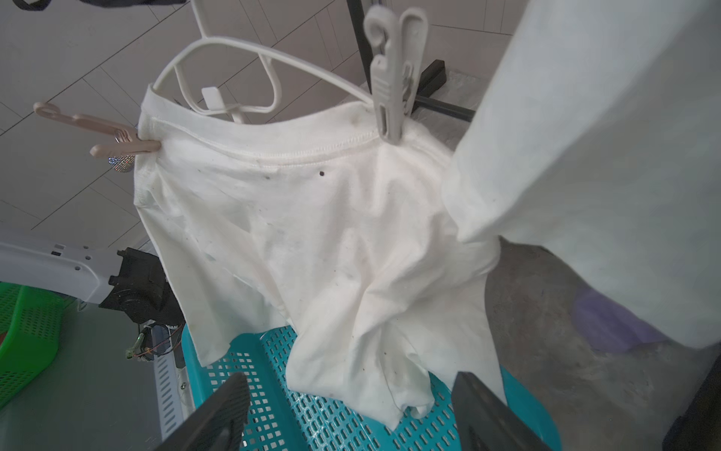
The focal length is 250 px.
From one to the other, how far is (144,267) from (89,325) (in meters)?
0.326

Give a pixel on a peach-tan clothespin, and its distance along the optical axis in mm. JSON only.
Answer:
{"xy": [126, 148], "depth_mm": 234}

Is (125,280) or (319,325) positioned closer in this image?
(319,325)

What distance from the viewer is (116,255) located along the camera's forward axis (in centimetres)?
38.5

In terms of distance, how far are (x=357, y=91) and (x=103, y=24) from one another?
0.606 metres

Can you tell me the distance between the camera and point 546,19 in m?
0.064

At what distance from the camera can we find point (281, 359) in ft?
1.232

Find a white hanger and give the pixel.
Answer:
(249, 50)

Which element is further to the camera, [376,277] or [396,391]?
[396,391]

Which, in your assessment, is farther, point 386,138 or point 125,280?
point 125,280

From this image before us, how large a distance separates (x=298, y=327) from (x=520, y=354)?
261 mm

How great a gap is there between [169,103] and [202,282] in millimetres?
195

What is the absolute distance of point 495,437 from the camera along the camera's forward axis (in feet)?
0.219

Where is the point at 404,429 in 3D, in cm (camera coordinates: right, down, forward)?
(6.5, 20.5, 29.1)

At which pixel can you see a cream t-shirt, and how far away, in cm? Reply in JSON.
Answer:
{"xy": [311, 234], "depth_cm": 22.6}

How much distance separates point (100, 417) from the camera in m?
0.432

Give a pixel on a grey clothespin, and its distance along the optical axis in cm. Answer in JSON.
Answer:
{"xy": [391, 78], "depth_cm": 12.6}

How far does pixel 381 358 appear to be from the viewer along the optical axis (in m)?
0.233

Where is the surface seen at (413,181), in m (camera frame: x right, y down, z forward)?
(0.041, -0.034, 0.160)

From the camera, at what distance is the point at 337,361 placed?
0.814 feet

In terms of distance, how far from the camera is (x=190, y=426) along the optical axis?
0.068m
